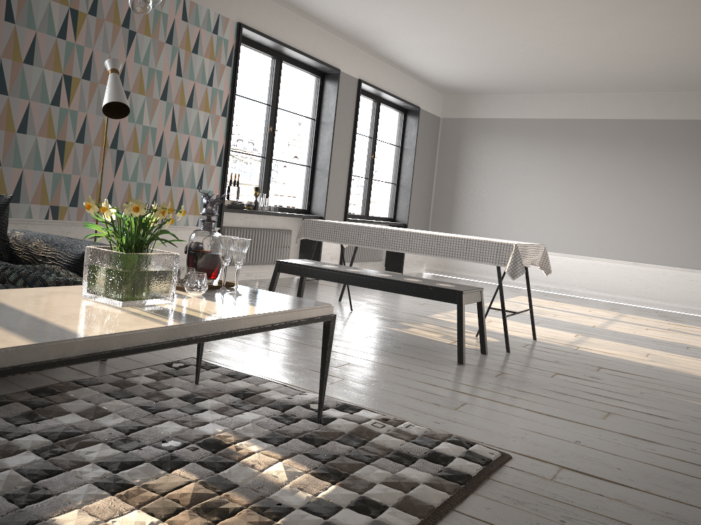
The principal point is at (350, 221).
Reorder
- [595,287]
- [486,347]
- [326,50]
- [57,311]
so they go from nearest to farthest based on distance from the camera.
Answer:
[57,311] < [486,347] < [326,50] < [595,287]

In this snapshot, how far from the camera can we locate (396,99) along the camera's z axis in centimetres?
881

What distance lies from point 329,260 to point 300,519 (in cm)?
607

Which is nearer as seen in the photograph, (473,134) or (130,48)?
(130,48)

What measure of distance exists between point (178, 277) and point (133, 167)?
2.98 meters

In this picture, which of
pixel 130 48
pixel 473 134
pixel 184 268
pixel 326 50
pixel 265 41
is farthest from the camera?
pixel 473 134

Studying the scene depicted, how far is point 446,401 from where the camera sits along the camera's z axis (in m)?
3.00

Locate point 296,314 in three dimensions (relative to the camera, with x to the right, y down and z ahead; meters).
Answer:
(-0.20, 0.34, 2.23)

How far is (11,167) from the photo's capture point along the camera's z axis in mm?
4229

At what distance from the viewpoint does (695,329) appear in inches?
262

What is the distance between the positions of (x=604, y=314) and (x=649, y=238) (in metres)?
1.98

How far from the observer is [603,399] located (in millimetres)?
3346

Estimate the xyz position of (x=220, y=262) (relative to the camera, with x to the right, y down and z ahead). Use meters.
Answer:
(-0.56, 0.18, 2.58)

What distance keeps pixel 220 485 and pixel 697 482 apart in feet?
5.84

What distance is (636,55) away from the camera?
6.88 metres

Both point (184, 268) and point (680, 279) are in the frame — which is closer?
point (184, 268)

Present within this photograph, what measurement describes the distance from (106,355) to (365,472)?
0.96m

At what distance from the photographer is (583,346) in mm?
4860

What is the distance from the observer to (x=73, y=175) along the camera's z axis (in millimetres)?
4629

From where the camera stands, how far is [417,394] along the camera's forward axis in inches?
121

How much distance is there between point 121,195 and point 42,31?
53.7 inches

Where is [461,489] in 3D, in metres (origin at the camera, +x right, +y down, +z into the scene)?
(0.37, 0.89, 2.00)

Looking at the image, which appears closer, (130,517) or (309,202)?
(130,517)
